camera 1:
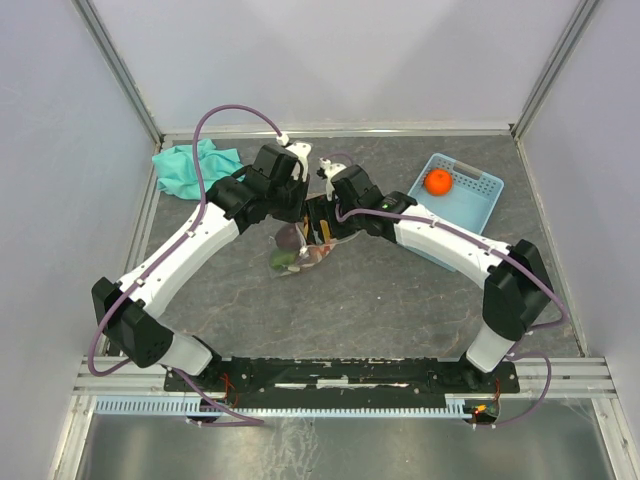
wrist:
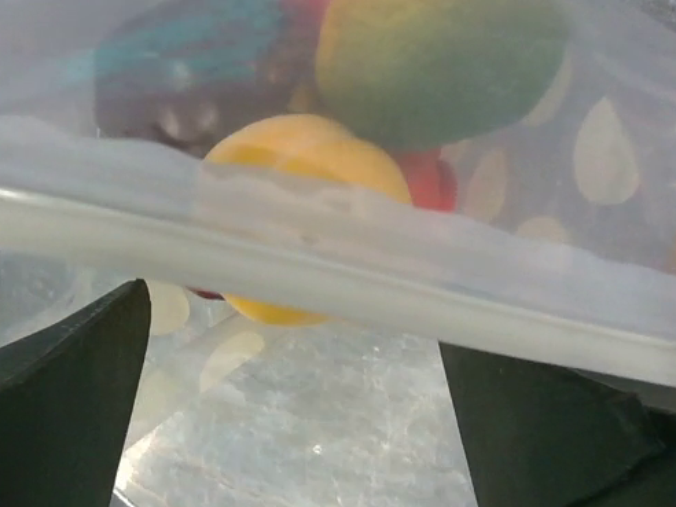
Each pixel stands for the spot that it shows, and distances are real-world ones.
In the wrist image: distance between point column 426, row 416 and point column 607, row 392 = 23.4 centimeters
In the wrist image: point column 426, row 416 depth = 30.0 centimeters
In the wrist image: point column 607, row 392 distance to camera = 7.7 centimeters
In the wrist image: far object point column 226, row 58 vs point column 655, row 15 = point column 226, row 58
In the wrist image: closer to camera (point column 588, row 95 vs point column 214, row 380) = point column 588, row 95
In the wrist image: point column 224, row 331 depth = 32.0 centimeters
